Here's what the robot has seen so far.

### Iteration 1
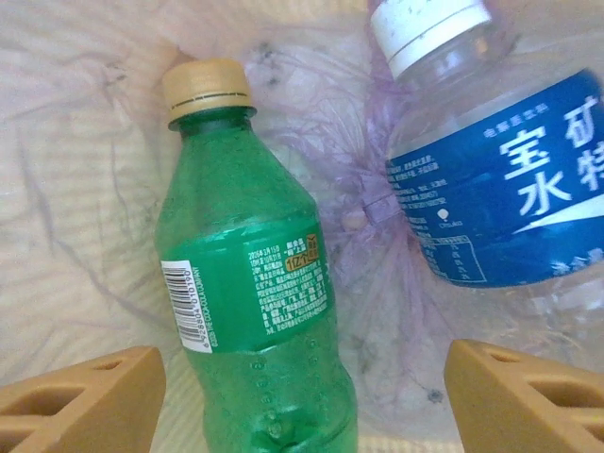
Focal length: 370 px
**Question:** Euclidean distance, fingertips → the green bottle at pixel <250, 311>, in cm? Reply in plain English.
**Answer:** Approximately 3.3 cm.


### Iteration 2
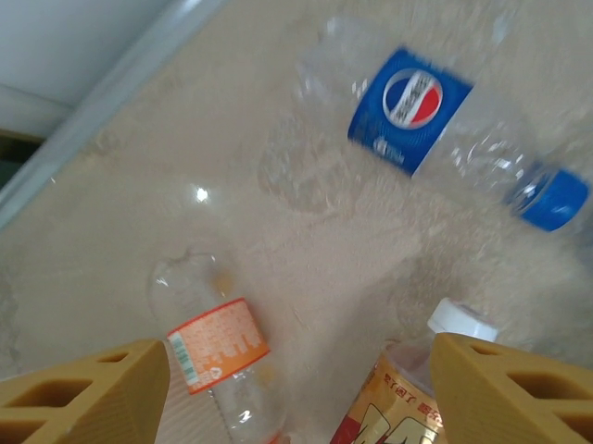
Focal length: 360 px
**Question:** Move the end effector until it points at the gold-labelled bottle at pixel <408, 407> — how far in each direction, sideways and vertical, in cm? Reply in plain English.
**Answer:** 5.3 cm right and 8.2 cm down to line up with the gold-labelled bottle at pixel <408, 407>.

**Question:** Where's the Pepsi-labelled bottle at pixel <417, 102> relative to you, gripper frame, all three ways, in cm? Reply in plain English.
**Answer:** 5.6 cm right, 4.8 cm up and 10.6 cm forward, gripper frame.


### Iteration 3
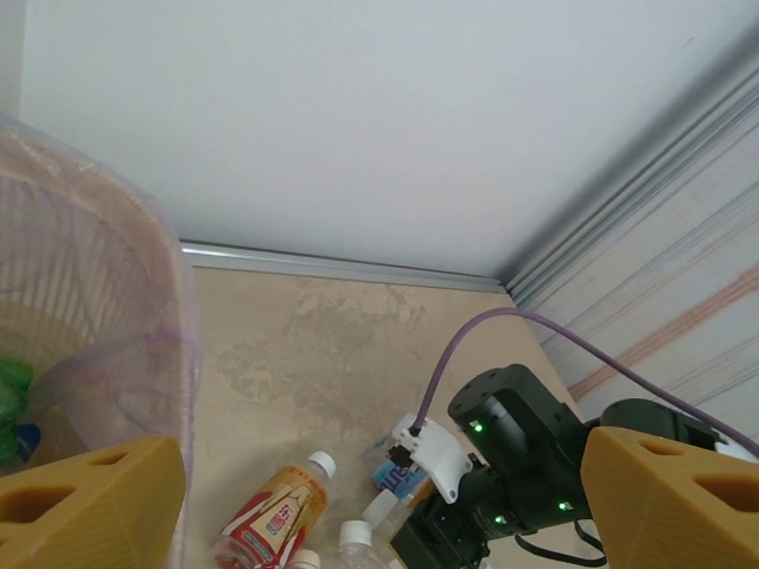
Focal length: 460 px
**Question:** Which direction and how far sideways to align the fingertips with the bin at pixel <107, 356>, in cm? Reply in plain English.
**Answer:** Looks like 14.3 cm left.


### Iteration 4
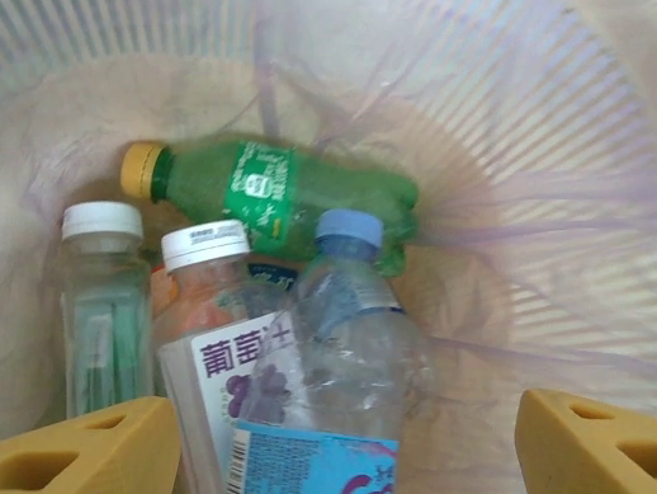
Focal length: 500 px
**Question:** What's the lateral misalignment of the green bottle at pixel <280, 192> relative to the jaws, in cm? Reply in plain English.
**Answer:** Probably 3.1 cm left.

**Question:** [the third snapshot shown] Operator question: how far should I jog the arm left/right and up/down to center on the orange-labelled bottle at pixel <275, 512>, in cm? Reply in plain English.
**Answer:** The move is 8.7 cm left and 27.9 cm down.

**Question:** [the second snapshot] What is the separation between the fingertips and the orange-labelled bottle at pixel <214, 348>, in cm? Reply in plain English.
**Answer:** 14.5 cm.

